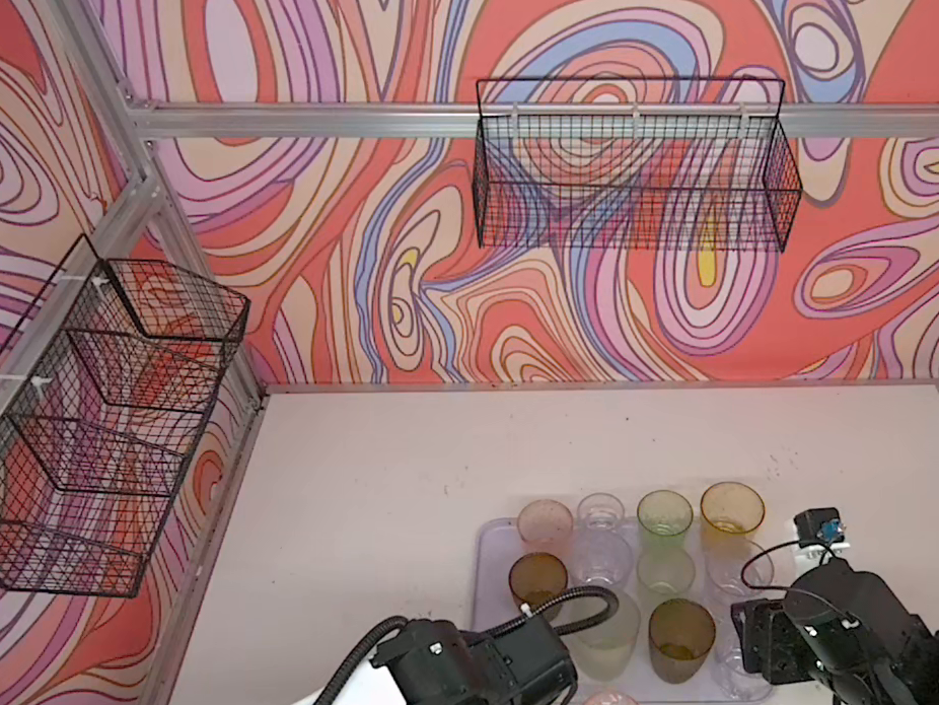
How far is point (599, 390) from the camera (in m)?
1.26
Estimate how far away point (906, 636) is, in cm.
51.4
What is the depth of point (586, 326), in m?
1.19
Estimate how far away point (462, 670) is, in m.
0.52
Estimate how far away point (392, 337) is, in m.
1.19
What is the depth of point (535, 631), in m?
0.59
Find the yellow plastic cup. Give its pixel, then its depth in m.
(731, 514), 1.024 m
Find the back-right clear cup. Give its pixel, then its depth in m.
(728, 554), 0.992 m
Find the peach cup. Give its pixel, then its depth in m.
(547, 524), 0.992 m
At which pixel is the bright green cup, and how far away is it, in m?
(664, 515), 1.031 m
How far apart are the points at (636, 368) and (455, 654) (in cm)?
81.2
